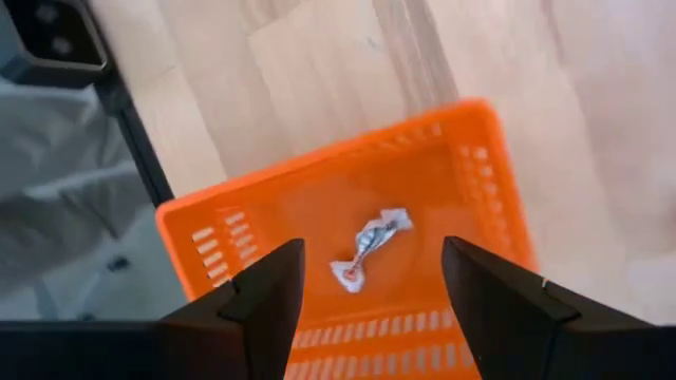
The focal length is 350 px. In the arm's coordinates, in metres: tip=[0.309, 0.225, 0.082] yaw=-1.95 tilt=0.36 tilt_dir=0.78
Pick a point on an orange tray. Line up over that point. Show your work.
Orange tray: pixel (426, 165)
Spot straight below the gripper: (408, 196)
Error right in the picture ≈ 0.009 m
Error up in the picture ≈ 0.018 m
Picture right, in the arm's axes = (cos(yaw), sin(yaw)) = (cos(-1.95), sin(-1.95)) = (-0.370, -0.929)
Picture up, in the arm's axes = (-sin(yaw), cos(yaw)) = (0.929, -0.370)
Move = error right · picture right + error up · picture up = 0.009 · (-0.370, -0.929) + 0.018 · (0.929, -0.370) = (0.013, -0.015) m
Target = tip + move = (0.309, 0.225) + (0.013, -0.015) = (0.322, 0.210) m
Length of the move = √(0.013² + (-0.015)²) = 0.01985 m
Lined up before moving (within 0.02 m)? 0.01985 < 0.02, so yes
